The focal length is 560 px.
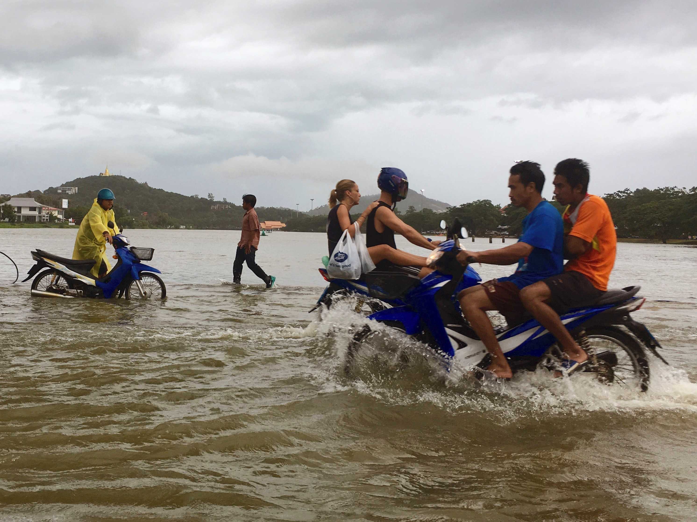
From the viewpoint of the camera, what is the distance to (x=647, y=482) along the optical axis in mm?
3096

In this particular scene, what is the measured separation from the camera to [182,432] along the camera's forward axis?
11.9 feet

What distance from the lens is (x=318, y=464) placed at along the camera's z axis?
325 centimetres

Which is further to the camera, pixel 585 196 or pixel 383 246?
pixel 383 246

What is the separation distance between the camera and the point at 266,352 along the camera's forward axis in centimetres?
642

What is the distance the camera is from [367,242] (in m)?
5.47

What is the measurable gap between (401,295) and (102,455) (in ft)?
8.75

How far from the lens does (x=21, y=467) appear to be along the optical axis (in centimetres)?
301

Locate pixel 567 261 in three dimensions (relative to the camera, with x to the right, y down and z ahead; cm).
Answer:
(186, 0, 473)

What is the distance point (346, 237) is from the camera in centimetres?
528

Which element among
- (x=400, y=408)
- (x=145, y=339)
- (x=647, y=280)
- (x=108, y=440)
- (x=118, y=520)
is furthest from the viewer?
(x=647, y=280)

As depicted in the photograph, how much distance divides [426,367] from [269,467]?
2.43m

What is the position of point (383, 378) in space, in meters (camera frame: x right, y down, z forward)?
(0.34, 1.12, 5.28)

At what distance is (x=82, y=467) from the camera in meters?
3.04

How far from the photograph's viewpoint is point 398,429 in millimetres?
3938

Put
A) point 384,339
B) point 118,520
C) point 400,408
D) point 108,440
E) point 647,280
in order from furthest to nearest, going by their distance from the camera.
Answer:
point 647,280 → point 384,339 → point 400,408 → point 108,440 → point 118,520

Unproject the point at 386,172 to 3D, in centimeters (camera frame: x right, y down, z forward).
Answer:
(37, -86, 540)

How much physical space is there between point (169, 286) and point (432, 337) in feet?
33.1

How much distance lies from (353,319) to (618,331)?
2342 mm

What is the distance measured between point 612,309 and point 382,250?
81.2 inches

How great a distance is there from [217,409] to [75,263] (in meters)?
7.47

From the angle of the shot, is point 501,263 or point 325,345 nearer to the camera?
point 501,263

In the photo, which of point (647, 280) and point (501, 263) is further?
point (647, 280)
